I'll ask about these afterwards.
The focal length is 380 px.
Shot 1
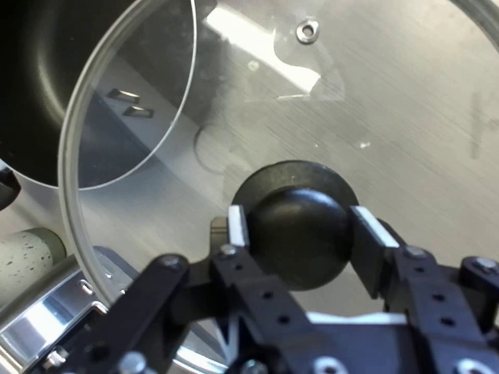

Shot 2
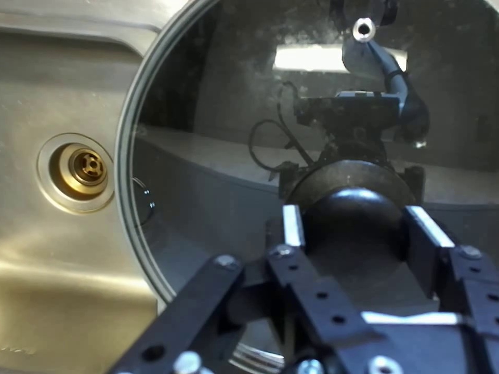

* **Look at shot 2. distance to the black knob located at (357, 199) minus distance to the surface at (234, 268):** 3.7 cm.
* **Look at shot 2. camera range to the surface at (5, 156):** 57.2 cm.
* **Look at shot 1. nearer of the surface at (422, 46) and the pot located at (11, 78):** The surface at (422, 46).
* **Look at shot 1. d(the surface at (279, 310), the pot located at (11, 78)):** 42.4 cm.
